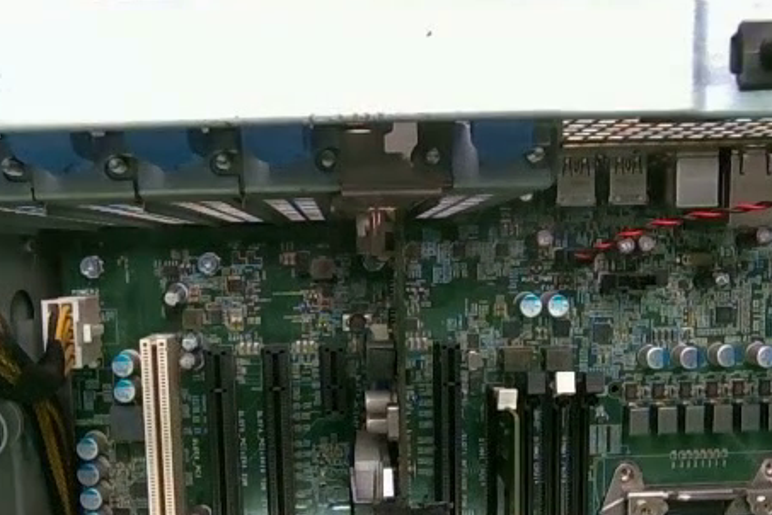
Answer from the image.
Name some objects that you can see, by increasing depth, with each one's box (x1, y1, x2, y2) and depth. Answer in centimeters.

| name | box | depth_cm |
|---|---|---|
| white power connector | [41, 295, 104, 370] | 22.5 |
| black expansion slot | [319, 344, 348, 416] | 23.8 |
| silver capacitor | [671, 343, 702, 370] | 24.0 |
| silver capacitor | [637, 344, 668, 370] | 24.0 |
| silver capacitor | [707, 343, 736, 368] | 24.0 |

